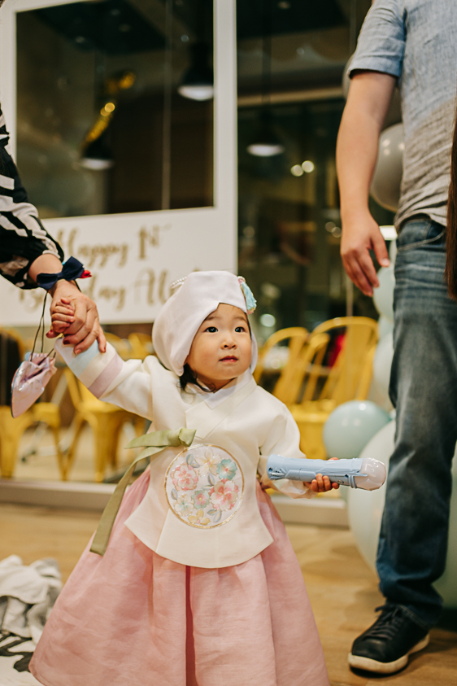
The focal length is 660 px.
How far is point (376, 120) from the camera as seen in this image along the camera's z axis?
147 centimetres

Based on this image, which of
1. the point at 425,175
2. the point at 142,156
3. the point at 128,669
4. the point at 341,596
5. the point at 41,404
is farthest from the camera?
the point at 142,156

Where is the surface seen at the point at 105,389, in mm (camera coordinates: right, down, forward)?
(-213, 80, 1136)

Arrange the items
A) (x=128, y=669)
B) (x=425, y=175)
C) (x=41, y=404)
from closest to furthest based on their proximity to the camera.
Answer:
(x=128, y=669) → (x=425, y=175) → (x=41, y=404)

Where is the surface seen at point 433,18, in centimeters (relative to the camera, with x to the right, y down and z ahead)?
(42, -67, 141)

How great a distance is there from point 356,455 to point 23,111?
2.46m

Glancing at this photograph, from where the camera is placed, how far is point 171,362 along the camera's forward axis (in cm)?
116

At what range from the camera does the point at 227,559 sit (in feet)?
3.50

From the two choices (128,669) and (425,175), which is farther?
(425,175)

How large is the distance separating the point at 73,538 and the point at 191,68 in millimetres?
2431

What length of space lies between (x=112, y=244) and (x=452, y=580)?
199 centimetres

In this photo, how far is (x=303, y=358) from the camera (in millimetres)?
3456

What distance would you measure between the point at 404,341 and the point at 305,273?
4144 mm

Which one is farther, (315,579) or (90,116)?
(90,116)

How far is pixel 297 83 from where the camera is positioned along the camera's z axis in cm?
432

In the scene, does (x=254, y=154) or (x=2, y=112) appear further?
(x=254, y=154)

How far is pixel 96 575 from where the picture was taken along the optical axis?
3.62 feet

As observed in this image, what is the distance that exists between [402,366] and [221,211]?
1454 mm

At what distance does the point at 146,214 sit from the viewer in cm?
286

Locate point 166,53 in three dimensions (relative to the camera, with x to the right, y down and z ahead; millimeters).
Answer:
(-332, -1540, 3579)

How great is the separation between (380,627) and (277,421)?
22.3 inches

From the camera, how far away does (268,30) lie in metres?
3.88

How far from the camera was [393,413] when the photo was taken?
2.07 meters
